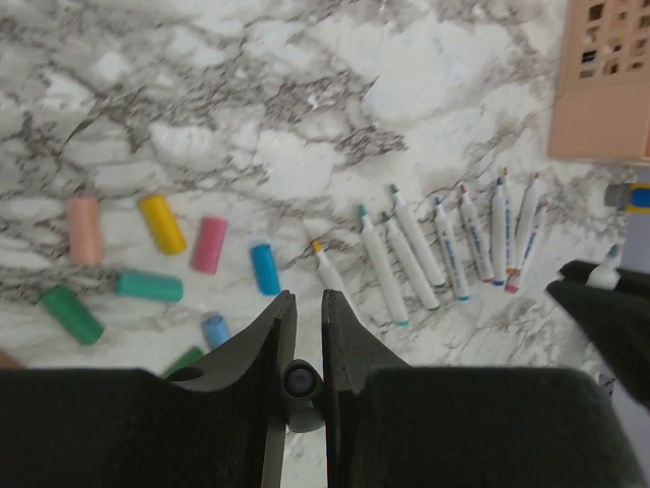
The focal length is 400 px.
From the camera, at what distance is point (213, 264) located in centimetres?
21.9

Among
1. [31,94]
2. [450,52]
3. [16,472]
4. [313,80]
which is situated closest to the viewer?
[16,472]

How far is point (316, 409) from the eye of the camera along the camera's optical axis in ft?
0.34

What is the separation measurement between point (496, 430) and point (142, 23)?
0.22 m

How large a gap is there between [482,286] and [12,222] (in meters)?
0.38

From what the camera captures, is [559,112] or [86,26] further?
[559,112]

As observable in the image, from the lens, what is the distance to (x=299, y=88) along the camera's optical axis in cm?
24.0

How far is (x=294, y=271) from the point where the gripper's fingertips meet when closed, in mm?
114

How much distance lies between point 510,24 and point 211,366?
40.5cm

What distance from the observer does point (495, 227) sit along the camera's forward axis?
0.39 m

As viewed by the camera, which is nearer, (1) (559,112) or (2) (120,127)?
(2) (120,127)

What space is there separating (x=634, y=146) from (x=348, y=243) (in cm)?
30.7

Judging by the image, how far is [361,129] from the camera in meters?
0.28

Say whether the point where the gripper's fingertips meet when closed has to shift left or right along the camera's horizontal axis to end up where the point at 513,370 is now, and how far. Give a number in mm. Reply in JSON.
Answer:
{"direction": "right", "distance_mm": 23}

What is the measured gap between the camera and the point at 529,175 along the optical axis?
0.43 metres

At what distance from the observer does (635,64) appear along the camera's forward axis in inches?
14.71

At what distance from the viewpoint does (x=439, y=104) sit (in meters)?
0.32

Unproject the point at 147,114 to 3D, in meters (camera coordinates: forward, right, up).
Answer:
(0.192, -0.088, 0.066)

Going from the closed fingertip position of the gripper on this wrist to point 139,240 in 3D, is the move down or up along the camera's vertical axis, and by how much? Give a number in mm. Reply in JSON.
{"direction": "up", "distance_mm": 23}

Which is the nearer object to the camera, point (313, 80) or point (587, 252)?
point (313, 80)

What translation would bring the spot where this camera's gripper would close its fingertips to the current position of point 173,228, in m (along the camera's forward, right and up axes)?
(0.052, -0.072, 0.029)

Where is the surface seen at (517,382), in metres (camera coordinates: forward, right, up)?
(0.034, 0.016, -0.011)

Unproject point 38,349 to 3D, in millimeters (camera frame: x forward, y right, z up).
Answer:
(182, -135, -46)

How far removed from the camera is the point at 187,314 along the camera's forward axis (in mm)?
223

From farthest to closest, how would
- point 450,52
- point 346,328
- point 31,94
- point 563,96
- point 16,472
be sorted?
point 563,96 > point 450,52 > point 31,94 > point 346,328 > point 16,472

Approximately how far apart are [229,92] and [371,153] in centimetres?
11.0

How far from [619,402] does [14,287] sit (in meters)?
0.90
